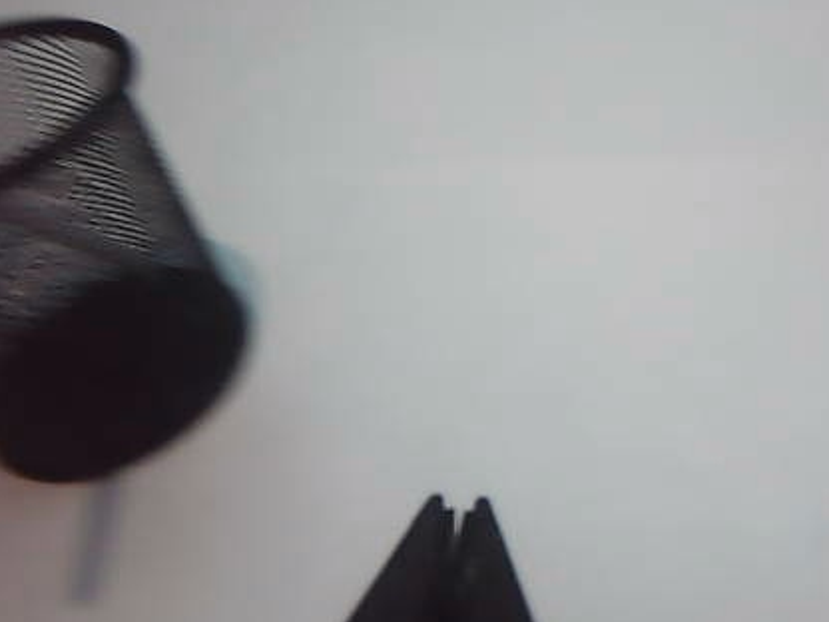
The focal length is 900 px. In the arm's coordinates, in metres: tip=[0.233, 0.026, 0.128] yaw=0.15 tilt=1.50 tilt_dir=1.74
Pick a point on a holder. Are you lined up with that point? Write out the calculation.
Holder: pixel (68, 254)
Going straight down, the gripper lands: below the image
Error right in the image ≈ -0.123 m
Error up in the image ≈ 0.119 m
Image right, in the arm's axes = (cos(yaw), sin(yaw)) = (cos(0.15), sin(0.15)) = (0.989, 0.149)
Image up, in the arm's axes = (-sin(yaw), cos(yaw)) = (-0.149, 0.989)
Move = error right × image right + error up × image up = -0.123 × (0.989, 0.149) + 0.119 × (-0.149, 0.989) = (-0.139, 0.099) m
New position = tip + move = (0.233, 0.026) + (-0.139, 0.099) = (0.094, 0.125) m
Length of the move = √((-0.139)² + 0.099²) = 0.171 m
Lined up (within 0.02 m)? 0.171 ≥ 0.02, so no
